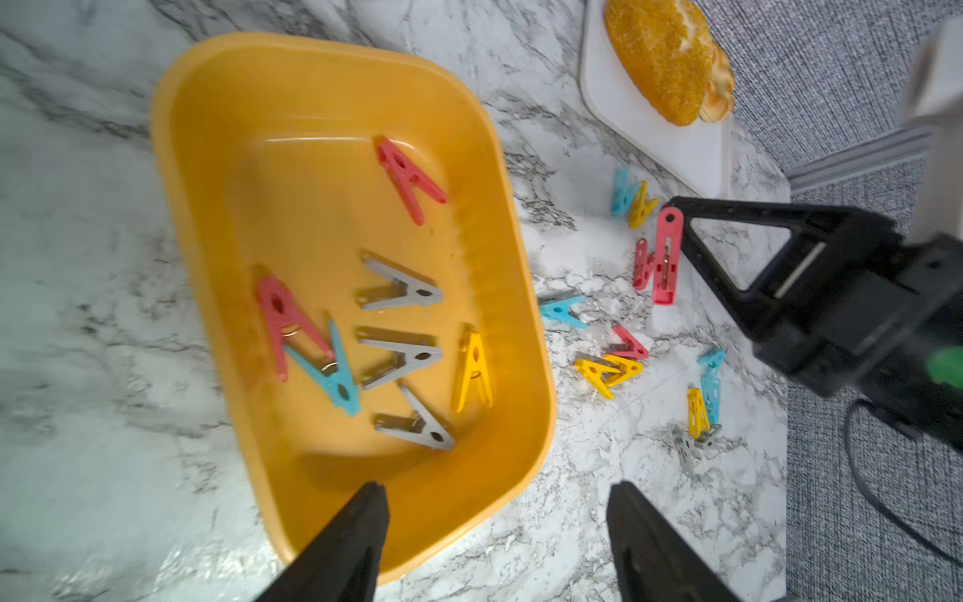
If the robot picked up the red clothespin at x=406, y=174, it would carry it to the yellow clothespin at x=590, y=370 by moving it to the right in the frame.
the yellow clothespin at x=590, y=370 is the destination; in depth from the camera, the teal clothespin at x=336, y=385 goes farther
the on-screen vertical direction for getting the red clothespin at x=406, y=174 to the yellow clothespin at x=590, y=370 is down
